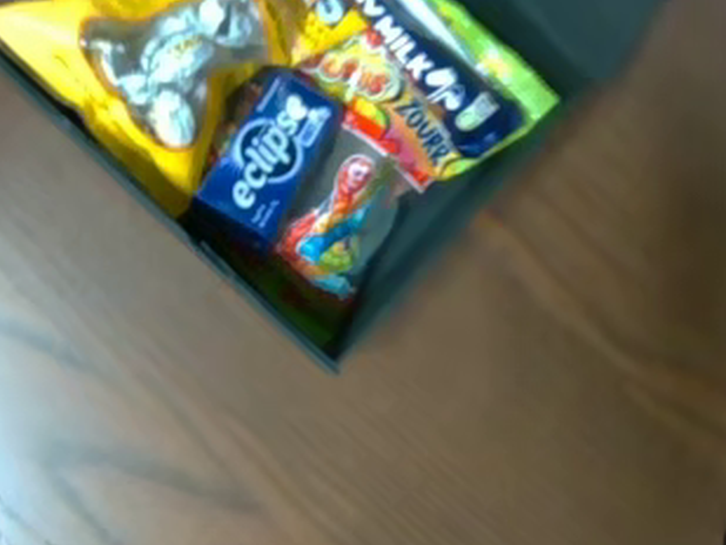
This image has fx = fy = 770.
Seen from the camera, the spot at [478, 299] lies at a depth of 415 millimeters.
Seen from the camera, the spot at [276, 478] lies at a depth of 393 millimeters.
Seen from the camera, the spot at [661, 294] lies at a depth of 436 millimeters.
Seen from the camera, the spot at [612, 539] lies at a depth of 426 millimeters.
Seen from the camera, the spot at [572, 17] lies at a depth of 350 millimeters.
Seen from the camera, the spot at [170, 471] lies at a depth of 383 millimeters.
